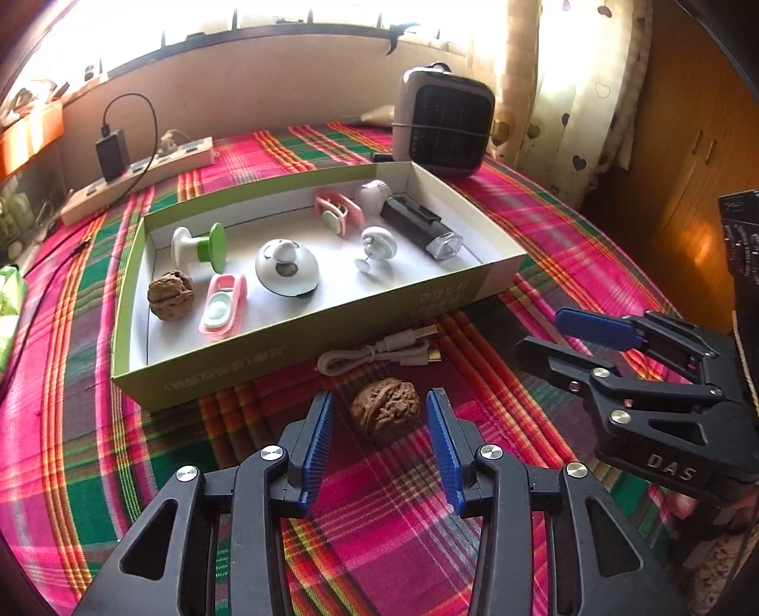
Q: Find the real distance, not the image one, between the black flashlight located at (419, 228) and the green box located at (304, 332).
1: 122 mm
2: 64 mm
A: 1: 122 mm
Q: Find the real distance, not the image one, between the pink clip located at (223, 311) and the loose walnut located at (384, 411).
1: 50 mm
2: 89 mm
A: 2: 89 mm
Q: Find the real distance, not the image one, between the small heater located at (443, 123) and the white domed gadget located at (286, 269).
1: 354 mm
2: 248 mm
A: 2: 248 mm
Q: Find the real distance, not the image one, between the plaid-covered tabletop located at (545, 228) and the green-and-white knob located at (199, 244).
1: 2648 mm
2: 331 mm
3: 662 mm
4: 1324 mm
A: 2: 331 mm
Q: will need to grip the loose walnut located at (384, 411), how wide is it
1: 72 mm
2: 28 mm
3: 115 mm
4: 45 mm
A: 2: 28 mm
